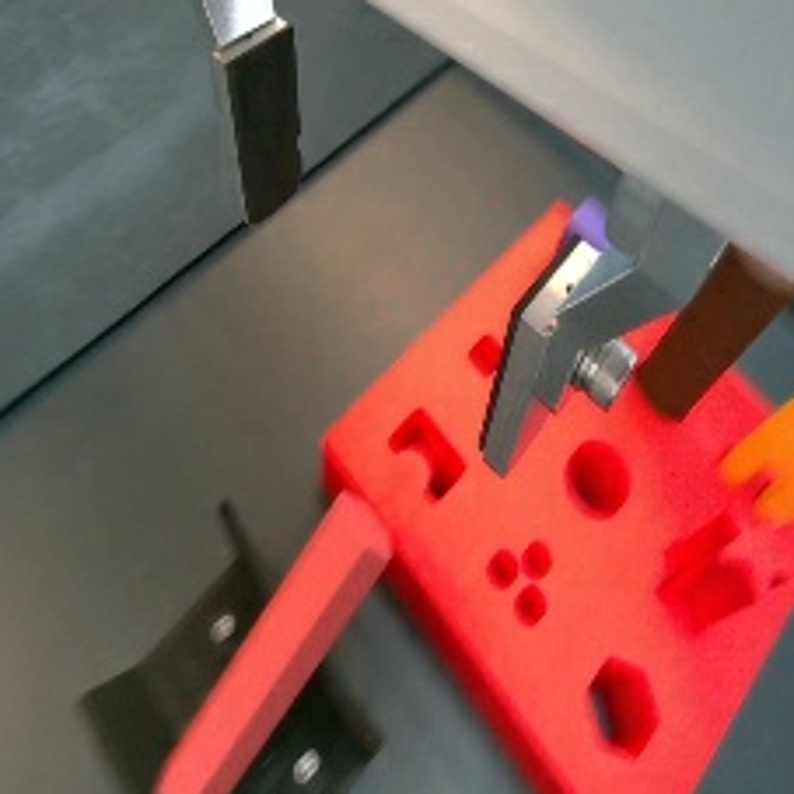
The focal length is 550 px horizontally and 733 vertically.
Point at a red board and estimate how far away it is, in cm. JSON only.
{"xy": [610, 606], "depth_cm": 29.6}
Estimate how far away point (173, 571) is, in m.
0.34
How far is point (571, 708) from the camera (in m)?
0.28
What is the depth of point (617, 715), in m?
0.31
